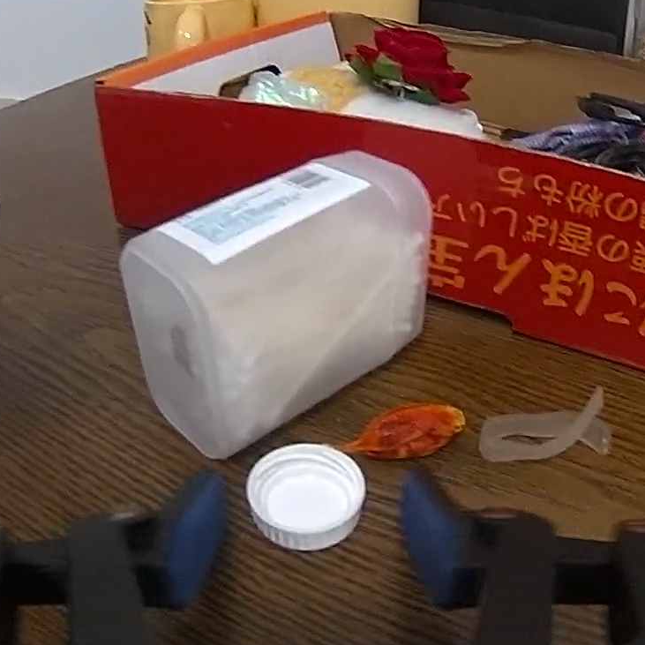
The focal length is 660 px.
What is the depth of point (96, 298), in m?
0.258
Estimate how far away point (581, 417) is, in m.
0.183
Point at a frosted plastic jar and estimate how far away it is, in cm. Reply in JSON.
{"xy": [275, 301], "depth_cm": 16.7}
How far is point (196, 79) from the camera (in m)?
0.324
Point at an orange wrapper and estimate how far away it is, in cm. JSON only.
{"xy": [414, 430], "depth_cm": 18.3}
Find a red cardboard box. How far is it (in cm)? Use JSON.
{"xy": [619, 274], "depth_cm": 20.0}
